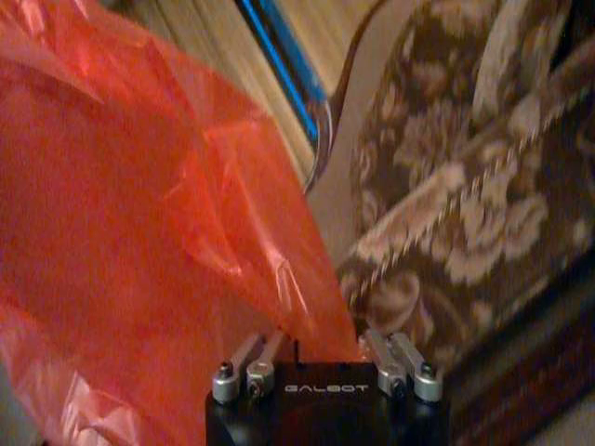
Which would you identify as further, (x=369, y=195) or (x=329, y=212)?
(x=329, y=212)

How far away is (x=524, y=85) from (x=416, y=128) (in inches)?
15.08

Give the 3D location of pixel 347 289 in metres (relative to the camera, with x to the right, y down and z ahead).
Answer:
(0.088, 0.085, 0.574)

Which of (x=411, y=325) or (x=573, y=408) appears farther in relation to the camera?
(x=573, y=408)

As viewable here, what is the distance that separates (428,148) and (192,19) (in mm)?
1843

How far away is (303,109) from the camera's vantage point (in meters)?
2.233

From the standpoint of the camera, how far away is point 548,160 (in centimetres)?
51.7

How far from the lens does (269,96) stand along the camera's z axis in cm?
206.5

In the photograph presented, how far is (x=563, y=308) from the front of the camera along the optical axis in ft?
1.931

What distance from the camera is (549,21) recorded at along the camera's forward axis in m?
0.738

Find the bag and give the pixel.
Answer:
[139, 233]

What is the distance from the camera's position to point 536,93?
0.589 m

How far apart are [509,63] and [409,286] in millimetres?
628

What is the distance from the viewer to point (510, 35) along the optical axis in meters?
0.827

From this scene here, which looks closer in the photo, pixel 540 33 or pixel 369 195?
pixel 540 33

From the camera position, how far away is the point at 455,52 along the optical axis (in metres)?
1.156

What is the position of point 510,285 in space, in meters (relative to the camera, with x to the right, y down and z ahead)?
(0.353, 0.070, 0.504)

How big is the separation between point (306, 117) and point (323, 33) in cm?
43.6
